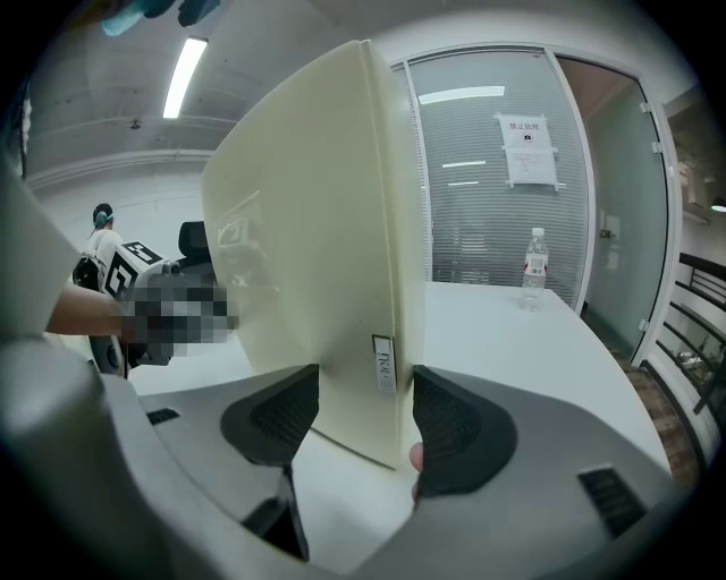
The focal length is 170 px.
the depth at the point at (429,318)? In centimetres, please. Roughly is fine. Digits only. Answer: 38
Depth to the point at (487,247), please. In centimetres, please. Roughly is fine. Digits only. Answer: 82
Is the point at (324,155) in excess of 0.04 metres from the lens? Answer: Yes.
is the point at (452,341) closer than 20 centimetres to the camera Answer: No.
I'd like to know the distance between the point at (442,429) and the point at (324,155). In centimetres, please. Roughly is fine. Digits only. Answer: 14
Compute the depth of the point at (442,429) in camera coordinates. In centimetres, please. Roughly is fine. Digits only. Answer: 6
